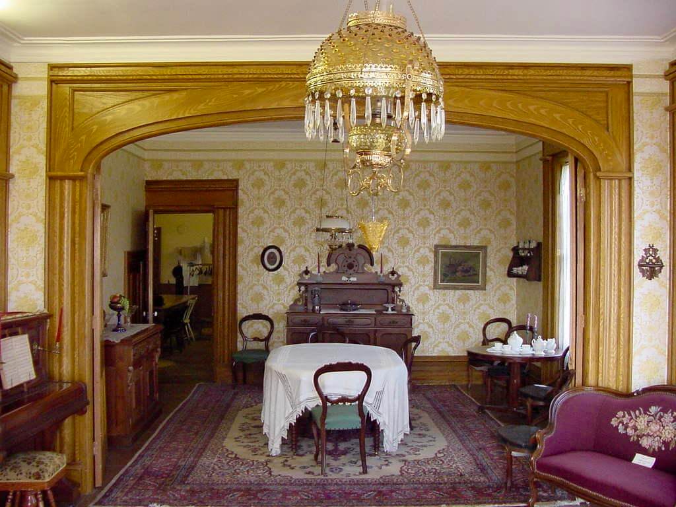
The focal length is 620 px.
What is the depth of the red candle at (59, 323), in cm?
483.6
